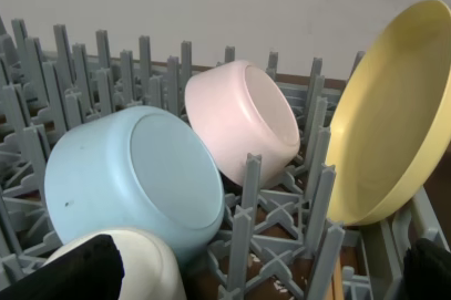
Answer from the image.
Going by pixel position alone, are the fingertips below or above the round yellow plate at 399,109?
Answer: Below
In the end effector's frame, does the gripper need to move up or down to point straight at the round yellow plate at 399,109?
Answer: Down
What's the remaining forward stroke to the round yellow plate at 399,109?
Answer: About 20.3 cm
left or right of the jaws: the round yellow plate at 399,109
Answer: Right
